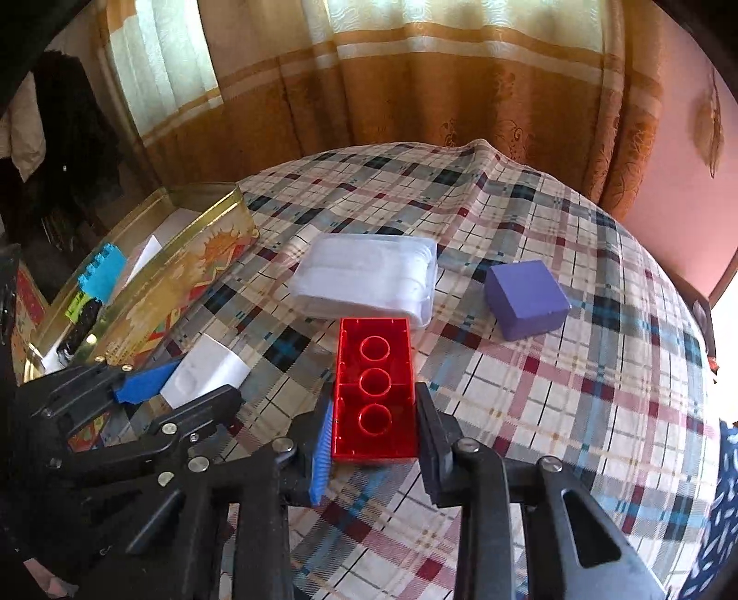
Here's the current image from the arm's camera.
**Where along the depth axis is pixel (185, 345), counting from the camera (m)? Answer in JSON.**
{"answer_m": 0.172}

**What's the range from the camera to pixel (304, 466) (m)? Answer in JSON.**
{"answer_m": 0.071}

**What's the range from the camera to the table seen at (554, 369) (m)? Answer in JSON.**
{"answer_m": 0.122}

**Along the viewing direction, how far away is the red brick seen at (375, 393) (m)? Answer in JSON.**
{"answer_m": 0.114}

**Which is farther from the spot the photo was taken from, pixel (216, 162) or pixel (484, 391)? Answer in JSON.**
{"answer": "pixel (216, 162)"}

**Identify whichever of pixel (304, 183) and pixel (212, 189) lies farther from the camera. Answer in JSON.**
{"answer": "pixel (304, 183)"}

